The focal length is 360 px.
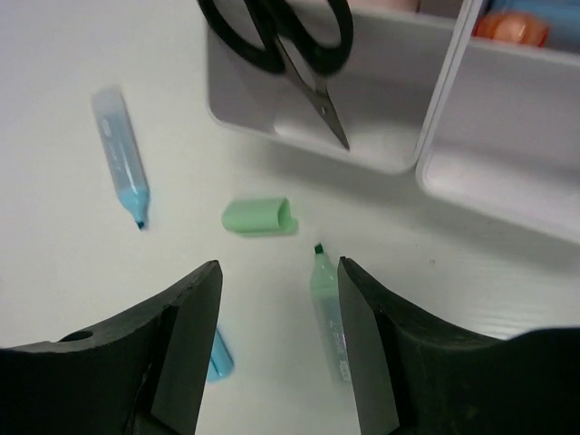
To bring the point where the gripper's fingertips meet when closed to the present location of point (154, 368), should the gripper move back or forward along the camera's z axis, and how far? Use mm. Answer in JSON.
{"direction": "back", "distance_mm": 71}

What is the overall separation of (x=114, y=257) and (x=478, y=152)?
0.264 metres

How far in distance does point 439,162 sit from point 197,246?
166mm

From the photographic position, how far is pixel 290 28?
0.419 ft

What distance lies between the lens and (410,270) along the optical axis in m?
0.205

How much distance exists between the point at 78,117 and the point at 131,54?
0.226 ft

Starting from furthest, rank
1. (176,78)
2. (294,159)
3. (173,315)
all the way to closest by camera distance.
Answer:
1. (176,78)
2. (294,159)
3. (173,315)

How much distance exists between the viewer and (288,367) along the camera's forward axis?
240 millimetres

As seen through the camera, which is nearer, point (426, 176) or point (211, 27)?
point (211, 27)

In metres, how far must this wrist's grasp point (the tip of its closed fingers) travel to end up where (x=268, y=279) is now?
0.091

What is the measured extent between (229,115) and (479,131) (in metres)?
0.125

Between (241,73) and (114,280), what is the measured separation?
200 millimetres

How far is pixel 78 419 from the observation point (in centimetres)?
5.6

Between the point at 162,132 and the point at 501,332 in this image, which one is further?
the point at 162,132

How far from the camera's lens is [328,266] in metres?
0.221

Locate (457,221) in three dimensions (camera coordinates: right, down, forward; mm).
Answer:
(90, 1, 194)

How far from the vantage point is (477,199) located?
185 millimetres

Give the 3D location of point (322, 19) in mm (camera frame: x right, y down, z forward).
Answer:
(10, -69, 123)

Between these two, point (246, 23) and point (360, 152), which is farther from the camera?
point (360, 152)

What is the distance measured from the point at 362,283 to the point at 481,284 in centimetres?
11.6

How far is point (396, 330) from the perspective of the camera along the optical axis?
0.075 meters

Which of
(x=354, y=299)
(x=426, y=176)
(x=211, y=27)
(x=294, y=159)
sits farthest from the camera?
(x=294, y=159)

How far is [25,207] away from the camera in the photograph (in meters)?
0.310

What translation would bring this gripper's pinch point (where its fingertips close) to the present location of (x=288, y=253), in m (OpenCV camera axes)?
(0.003, 0.002, 0.081)

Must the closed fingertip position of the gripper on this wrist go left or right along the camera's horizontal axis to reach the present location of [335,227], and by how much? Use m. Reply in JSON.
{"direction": "right", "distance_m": 0.032}

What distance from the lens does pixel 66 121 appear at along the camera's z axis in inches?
11.11

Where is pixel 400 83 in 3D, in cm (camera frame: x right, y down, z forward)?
(5.5, -6.9, 18.0)
